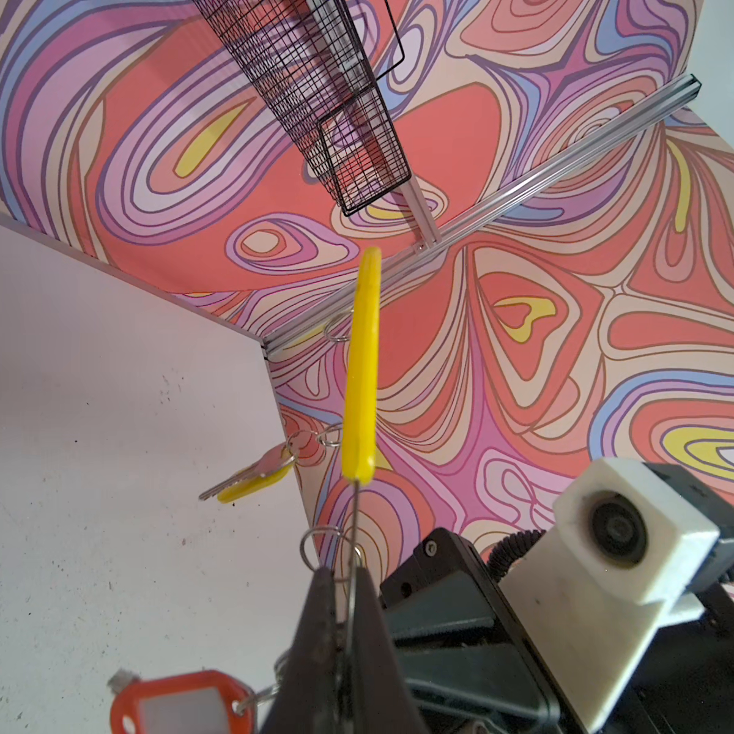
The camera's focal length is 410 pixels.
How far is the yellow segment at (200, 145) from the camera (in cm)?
55.3
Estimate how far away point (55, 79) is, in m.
0.44
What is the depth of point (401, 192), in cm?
75.8
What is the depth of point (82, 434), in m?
0.48
